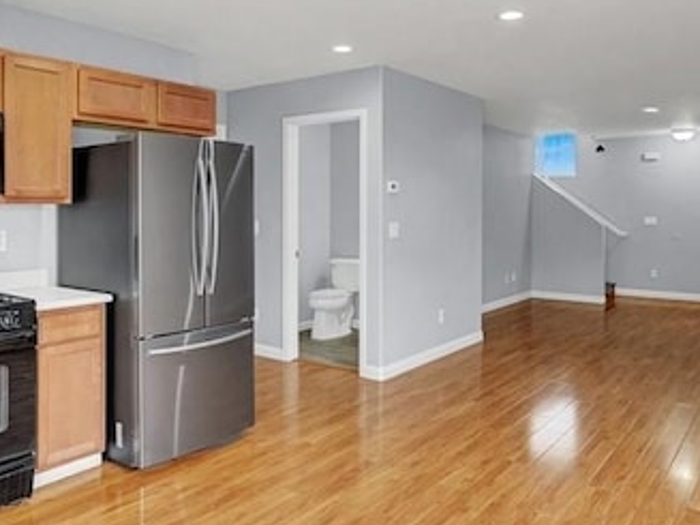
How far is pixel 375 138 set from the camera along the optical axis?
503 centimetres

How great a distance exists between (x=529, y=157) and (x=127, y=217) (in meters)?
7.56

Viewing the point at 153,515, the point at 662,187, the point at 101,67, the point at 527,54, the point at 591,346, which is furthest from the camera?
the point at 662,187

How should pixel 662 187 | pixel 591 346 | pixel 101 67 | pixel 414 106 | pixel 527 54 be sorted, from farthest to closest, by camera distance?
pixel 662 187
pixel 591 346
pixel 414 106
pixel 527 54
pixel 101 67

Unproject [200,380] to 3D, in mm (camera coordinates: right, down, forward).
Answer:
(-843, 653, 3690)

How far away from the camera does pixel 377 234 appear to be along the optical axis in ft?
16.7

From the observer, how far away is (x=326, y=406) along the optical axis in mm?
4553

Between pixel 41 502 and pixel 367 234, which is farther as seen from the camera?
pixel 367 234

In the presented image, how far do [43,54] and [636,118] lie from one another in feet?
22.0

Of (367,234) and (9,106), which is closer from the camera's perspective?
(9,106)

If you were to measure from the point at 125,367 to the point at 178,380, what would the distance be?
292 millimetres

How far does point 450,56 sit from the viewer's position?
4671mm

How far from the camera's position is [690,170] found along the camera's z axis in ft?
30.0

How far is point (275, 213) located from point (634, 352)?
3.68 metres

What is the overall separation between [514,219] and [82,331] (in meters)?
7.07

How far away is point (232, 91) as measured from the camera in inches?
235

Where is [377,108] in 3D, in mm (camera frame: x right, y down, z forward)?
(226, -1243, 5010)

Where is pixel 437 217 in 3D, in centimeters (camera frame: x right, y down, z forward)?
(81, -42, 581)

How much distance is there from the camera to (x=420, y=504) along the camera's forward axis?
310 centimetres

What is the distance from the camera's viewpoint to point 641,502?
10.2 feet

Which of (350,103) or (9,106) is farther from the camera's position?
(350,103)

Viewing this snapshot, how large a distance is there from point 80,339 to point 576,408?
3.23m

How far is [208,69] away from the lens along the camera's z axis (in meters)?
5.03
